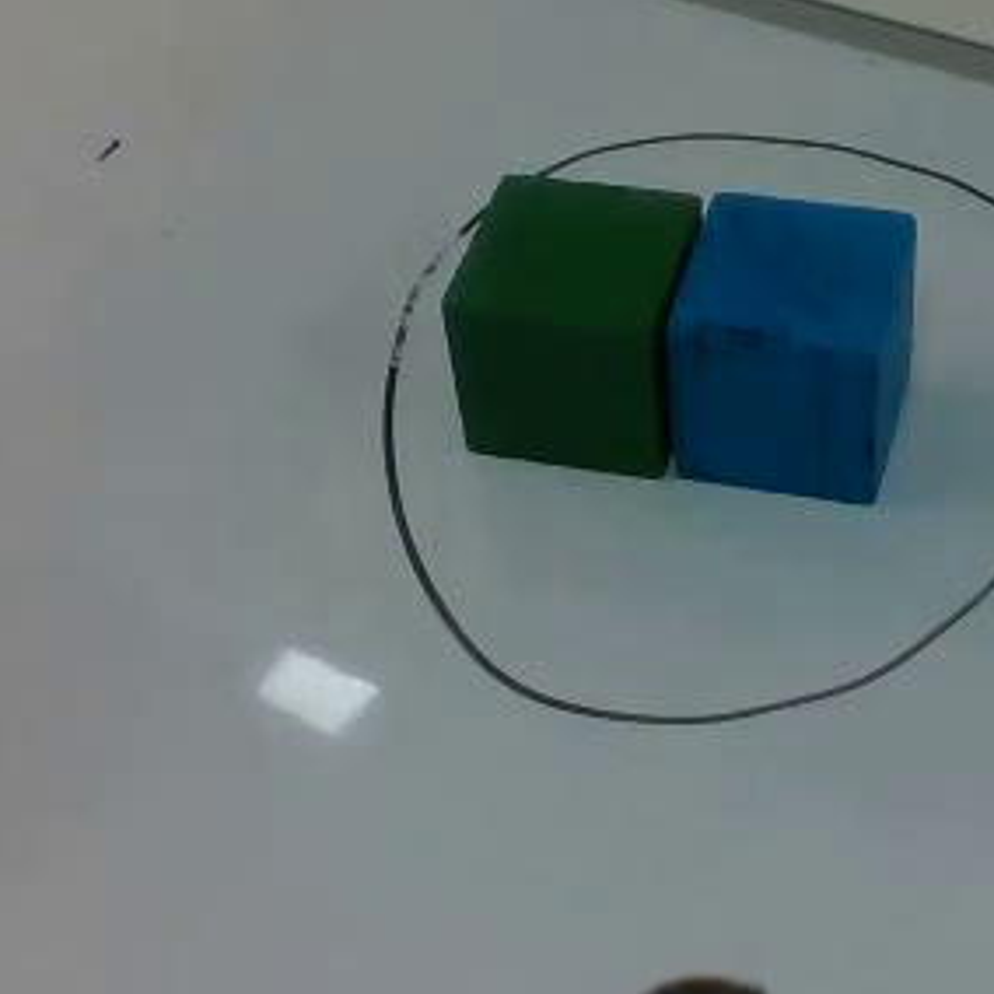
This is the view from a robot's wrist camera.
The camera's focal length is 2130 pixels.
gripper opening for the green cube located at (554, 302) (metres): 0.050
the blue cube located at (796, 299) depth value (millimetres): 472
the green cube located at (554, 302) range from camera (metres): 0.476
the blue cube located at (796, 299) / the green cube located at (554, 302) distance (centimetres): 5.4
